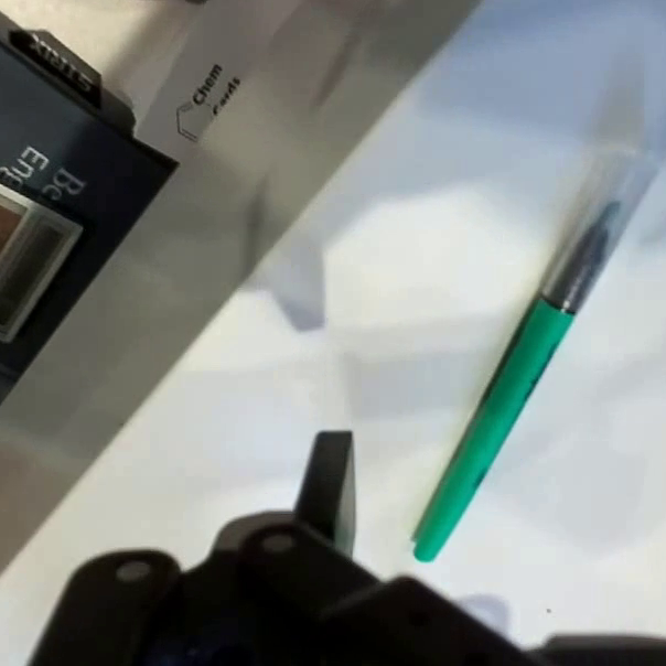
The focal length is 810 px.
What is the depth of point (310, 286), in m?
0.19
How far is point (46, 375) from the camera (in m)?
0.31
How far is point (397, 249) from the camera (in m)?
0.20
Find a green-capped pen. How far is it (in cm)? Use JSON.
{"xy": [583, 258], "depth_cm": 20.9}
